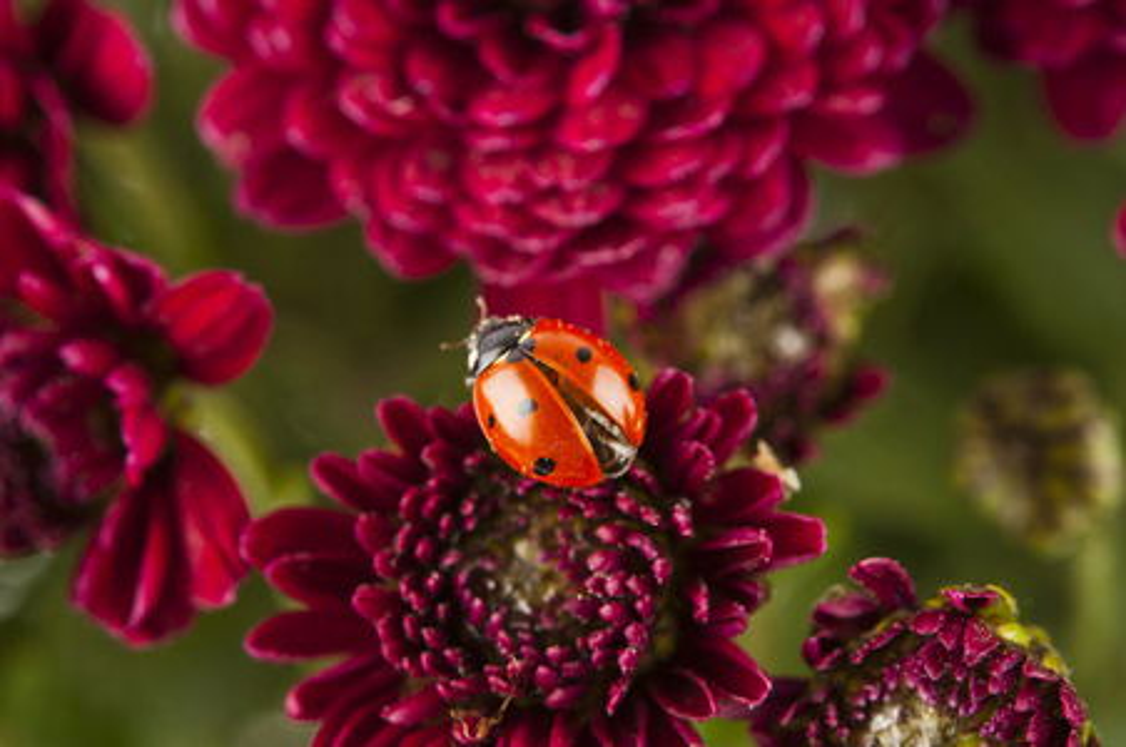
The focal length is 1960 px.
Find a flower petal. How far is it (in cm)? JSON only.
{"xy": [208, 524], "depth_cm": 7.8}
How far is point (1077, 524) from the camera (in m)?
0.094
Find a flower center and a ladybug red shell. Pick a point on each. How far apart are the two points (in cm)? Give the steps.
Flower center: pixel (549, 596), depth ≈ 7.0 cm
Ladybug red shell: pixel (554, 399), depth ≈ 7.0 cm
Offset across the image ≈ 0.7 cm
Depth offset = 7.0 - 7.0 = 0.0 cm
Distance = sqrt(offset across the image^2 + depth offset^2) = sqrt(0.7^2 + 0.0^2) = 0.7 cm
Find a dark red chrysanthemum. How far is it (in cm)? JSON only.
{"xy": [778, 337], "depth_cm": 8.8}
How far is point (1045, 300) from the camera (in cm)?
10.2
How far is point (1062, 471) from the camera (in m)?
0.095
